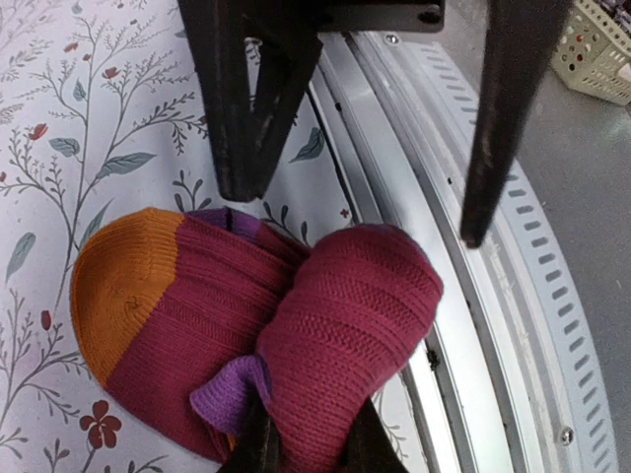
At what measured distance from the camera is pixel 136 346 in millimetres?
95

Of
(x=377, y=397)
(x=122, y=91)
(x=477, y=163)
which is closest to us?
(x=477, y=163)

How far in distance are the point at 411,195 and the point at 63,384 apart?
0.582 ft

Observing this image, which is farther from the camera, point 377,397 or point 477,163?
point 377,397

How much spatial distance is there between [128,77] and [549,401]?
291 mm

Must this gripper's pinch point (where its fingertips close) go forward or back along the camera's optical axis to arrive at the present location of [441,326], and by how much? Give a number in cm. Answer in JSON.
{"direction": "forward", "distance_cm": 4.2}

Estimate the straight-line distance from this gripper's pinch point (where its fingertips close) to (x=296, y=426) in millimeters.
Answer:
27

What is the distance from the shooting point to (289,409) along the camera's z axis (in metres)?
0.069

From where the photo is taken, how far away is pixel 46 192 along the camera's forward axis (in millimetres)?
125

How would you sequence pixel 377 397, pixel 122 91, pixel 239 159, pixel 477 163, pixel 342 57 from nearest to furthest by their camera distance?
pixel 477 163
pixel 239 159
pixel 377 397
pixel 122 91
pixel 342 57

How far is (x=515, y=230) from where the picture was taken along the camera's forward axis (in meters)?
0.166

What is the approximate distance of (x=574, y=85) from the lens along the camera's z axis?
0.874 feet

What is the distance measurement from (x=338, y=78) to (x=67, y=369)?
0.672ft

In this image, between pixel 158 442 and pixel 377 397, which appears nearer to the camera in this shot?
pixel 158 442

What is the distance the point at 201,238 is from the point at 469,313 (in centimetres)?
12.0

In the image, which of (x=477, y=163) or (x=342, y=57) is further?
(x=342, y=57)

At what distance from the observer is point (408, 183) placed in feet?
0.541

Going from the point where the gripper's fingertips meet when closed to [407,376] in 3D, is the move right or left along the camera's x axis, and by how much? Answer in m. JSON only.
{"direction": "right", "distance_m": 0.039}

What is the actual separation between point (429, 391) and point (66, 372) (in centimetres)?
14.6

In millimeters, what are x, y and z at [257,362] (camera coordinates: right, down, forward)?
(-15, 35, 86)

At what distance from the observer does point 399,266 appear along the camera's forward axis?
0.089m

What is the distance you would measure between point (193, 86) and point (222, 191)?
0.360ft

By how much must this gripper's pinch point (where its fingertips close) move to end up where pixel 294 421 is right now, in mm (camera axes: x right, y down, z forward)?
(-4, -9, -26)

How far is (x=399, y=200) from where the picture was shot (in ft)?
0.522

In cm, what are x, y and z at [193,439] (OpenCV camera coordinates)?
(-4.0, 7.0, 9.3)

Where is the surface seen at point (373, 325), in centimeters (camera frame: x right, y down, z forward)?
(1.5, 2.3, 8.1)

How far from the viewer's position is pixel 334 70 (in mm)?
193
